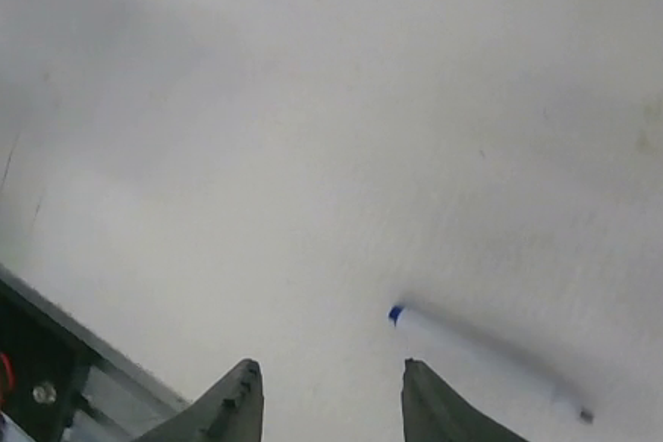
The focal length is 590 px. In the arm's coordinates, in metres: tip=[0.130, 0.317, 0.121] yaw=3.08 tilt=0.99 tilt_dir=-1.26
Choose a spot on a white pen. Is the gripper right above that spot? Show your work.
White pen: pixel (510, 366)
Spot straight below the gripper: (460, 353)
Gap right in the picture: about 0.020 m
Gap up in the picture: about -0.005 m
Picture right, in the arm's axes = (cos(yaw), sin(yaw)) = (cos(3.08), sin(3.08)) = (-0.998, 0.062)
Picture up, in the arm's axes = (-sin(yaw), cos(yaw)) = (-0.062, -0.998)
Move = gap right * picture right + gap up * picture up = 0.020 * (-0.998, 0.062) + (-0.005) * (-0.062, -0.998) = (-0.020, 0.006) m
New position = tip + move = (0.130, 0.317) + (-0.020, 0.006) = (0.110, 0.323) m
Length of the move = sqrt((-0.020)^2 + 0.006^2) = 0.021 m
Lined up (within 0.02 m)? 0.021 >= 0.02, so no
